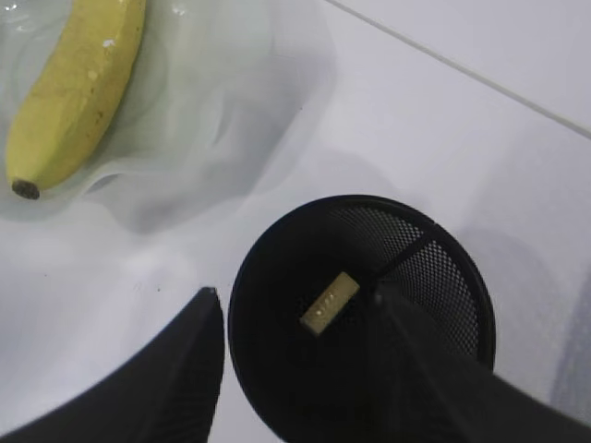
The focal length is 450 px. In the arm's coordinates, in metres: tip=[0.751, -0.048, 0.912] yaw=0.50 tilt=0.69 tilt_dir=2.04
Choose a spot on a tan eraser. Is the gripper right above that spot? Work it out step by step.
Tan eraser: at (330, 303)
Spot straight below the gripper: (283, 311)
Offset right in the image ≈ 0.023 m
Offset up in the image ≈ 0.004 m
Image right, in the arm's axes = (cos(yaw), sin(yaw)) = (cos(0.50), sin(0.50)) = (0.878, 0.479)
Image up, in the arm's axes = (-sin(yaw), cos(yaw)) = (-0.479, 0.878)
Move = offset right × image right + offset up × image up = 0.023 × (0.878, 0.479) + 0.004 × (-0.479, 0.878) = (0.018, 0.015) m
New position = tip + move = (0.751, -0.048) + (0.018, 0.015) = (0.769, -0.033) m
Distance to move = √(0.018² + 0.015²) = 0.023 m
Lined up (within 0.02 m)? 0.023 ≥ 0.02, so no
